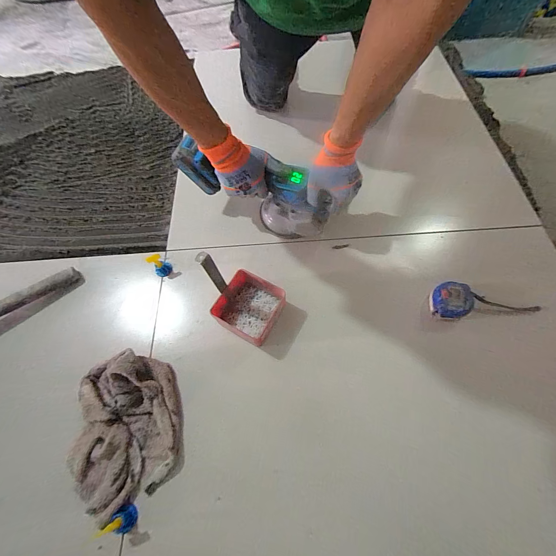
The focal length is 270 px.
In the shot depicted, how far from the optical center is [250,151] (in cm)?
46.7

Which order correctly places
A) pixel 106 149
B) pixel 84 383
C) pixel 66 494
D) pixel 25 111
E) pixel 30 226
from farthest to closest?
pixel 25 111 → pixel 106 149 → pixel 30 226 → pixel 66 494 → pixel 84 383

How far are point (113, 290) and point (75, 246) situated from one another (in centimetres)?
14.6

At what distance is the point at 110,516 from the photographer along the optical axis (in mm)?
355

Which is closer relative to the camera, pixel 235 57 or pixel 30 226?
pixel 30 226

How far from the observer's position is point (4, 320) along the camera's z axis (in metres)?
0.507

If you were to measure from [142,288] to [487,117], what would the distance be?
3.164 ft

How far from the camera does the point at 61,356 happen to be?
1.734 ft

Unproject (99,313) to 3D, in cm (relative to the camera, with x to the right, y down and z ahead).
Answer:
(-37.4, 7.4, 55.8)

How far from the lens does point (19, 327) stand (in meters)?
0.515

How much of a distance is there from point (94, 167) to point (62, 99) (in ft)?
1.153

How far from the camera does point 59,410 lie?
1.647ft

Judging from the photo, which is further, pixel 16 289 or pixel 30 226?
pixel 30 226

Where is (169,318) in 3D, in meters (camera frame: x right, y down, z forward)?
(-0.206, 0.076, 0.502)

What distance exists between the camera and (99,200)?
2.146 ft

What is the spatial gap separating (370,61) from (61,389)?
0.729 m

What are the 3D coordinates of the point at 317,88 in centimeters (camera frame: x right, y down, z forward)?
(14.7, -71.2, 99.9)

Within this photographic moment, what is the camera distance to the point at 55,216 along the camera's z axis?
2.092 ft

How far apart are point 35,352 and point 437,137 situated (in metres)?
1.097

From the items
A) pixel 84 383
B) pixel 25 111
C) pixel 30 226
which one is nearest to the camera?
pixel 84 383

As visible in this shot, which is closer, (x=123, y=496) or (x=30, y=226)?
(x=123, y=496)

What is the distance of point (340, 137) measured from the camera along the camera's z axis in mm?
397

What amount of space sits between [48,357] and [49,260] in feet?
0.656
